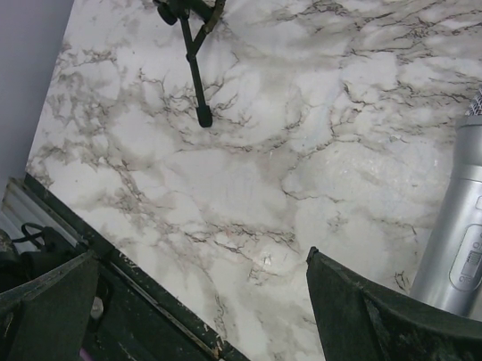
1. How far forward along the gripper's axis does the grey microphone seen at 464,238 sit relative to the gripper's fingertips (mm)?
32 mm
2. Looking down from my wrist, is the grey microphone seen at 464,238 off to my left? (Y/N)
N
